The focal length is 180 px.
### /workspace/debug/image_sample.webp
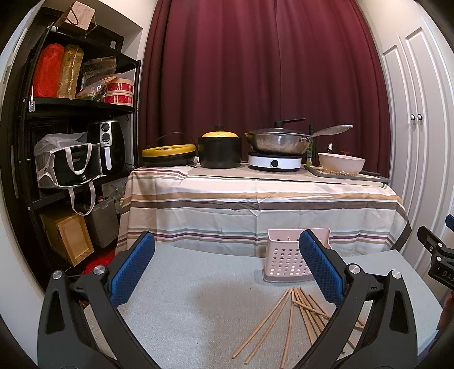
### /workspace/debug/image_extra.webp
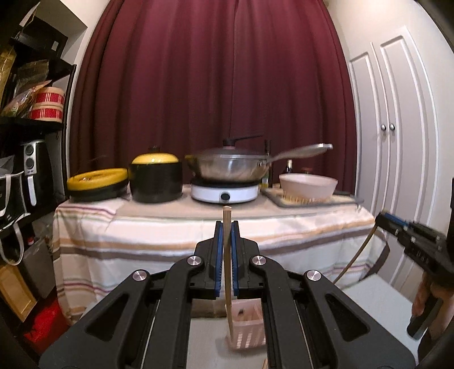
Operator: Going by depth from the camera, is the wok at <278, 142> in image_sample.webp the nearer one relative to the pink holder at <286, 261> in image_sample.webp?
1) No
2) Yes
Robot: 1
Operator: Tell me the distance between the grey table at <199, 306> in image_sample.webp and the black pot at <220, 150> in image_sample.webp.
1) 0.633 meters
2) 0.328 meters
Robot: 1
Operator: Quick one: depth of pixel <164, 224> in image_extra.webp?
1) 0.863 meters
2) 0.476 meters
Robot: 2
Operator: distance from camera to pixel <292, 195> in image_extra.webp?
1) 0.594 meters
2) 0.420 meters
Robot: 1
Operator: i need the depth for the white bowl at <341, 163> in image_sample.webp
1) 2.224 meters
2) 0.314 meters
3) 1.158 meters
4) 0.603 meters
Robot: 4
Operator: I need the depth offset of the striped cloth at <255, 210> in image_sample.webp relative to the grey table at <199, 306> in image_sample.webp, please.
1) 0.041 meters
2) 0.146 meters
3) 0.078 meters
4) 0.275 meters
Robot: 4
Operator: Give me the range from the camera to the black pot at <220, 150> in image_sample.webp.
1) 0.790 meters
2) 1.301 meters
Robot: 1
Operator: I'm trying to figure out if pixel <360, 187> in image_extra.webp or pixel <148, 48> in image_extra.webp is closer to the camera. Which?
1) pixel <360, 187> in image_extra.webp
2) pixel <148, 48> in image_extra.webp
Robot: 2
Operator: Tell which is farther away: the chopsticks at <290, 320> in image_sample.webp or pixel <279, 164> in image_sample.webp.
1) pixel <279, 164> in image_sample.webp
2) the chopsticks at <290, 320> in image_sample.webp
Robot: 1
